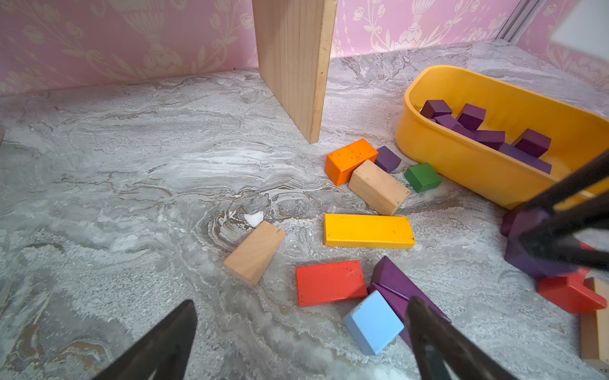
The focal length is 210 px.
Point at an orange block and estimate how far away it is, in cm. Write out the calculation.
Pixel: (350, 156)
Endpoints: (327, 175), (369, 144)
Apparent size = √((369 − 327)² + (175 − 144)²) = 52 px
Physical size ≈ 6.5 cm
Distance = focal length × physical size ÷ apparent size = 210 × 6.5 ÷ 52 = 26.2 cm
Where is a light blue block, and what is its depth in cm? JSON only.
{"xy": [373, 322], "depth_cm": 16.0}
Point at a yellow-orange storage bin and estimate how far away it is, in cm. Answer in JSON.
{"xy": [504, 180], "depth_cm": 23.1}
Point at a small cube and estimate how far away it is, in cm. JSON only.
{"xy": [422, 176], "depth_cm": 26.5}
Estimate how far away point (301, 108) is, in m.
0.293
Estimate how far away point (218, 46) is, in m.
0.412
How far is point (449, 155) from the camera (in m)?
0.252
